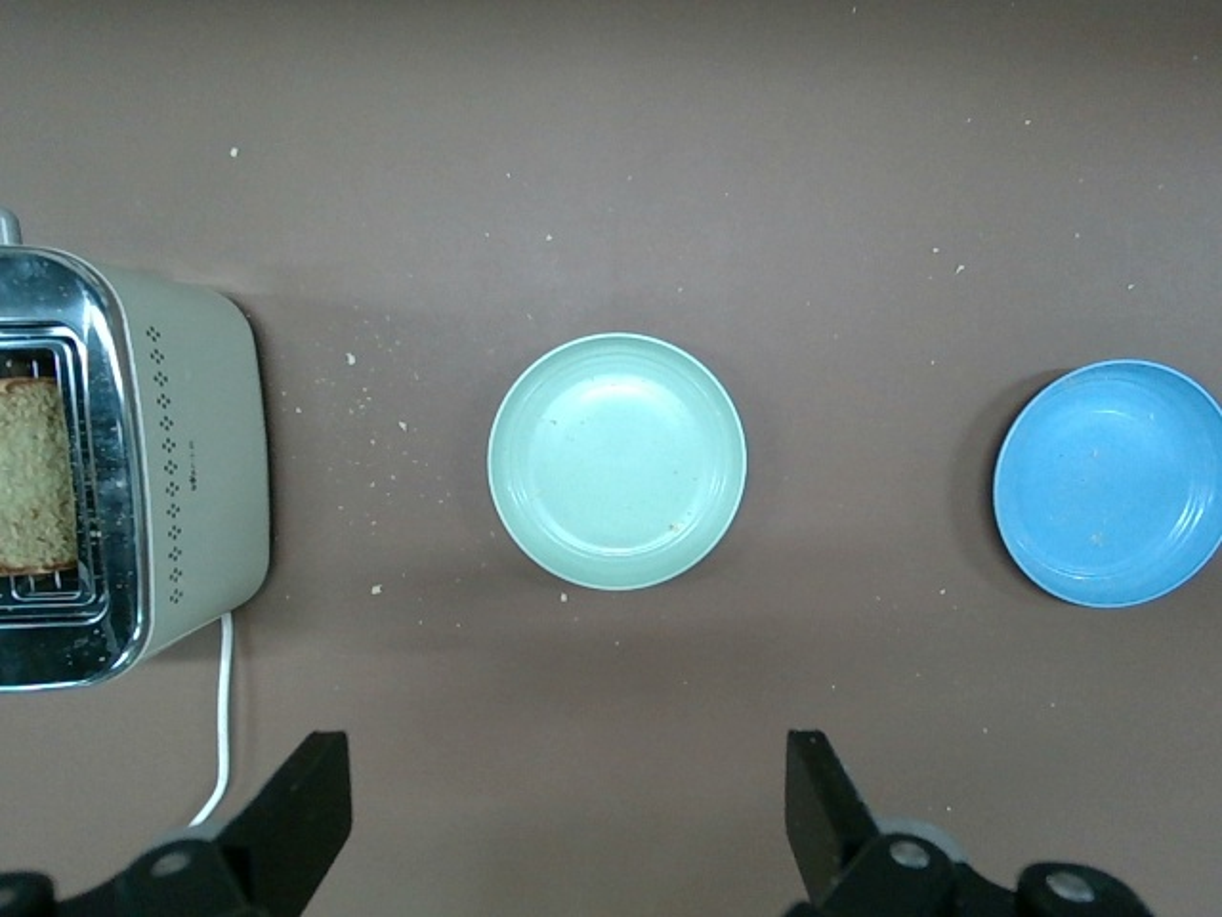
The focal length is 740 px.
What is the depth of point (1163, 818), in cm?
62.9
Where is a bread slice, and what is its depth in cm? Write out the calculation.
Pixel: (35, 463)
Edges: (39, 379), (39, 574)
Apparent size = 574 - 379 = 195 px
True size: about 10.7 cm
Distance = focal length * true size / apparent size = 740 * 10.7 / 195 = 40.6 cm
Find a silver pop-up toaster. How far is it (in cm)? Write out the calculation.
Pixel: (146, 354)
Edges: (134, 272), (134, 661)
Apparent size = 661 - 272 = 389 px
True size: about 22.8 cm
Distance = focal length * true size / apparent size = 740 * 22.8 / 389 = 43.4 cm
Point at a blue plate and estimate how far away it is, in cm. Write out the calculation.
Pixel: (1110, 463)
Edges: (1107, 362), (1107, 606)
Apparent size = 606 - 362 = 244 px
True size: about 19.4 cm
Distance = focal length * true size / apparent size = 740 * 19.4 / 244 = 58.8 cm
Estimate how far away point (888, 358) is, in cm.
58.5
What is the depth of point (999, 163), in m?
0.572
